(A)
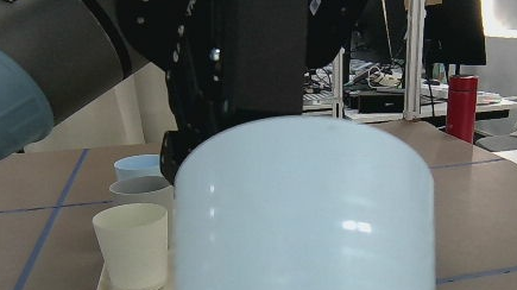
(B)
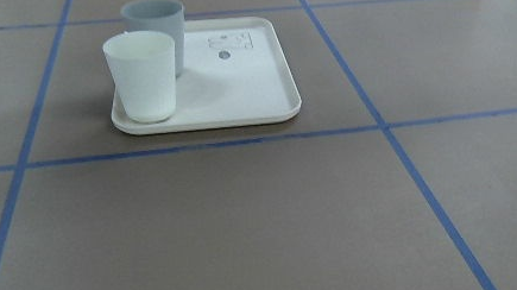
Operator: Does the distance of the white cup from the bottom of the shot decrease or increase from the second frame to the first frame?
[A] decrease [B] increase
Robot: A
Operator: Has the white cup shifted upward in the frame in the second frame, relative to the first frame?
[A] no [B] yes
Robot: B
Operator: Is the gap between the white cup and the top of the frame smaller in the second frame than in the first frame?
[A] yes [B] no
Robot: A
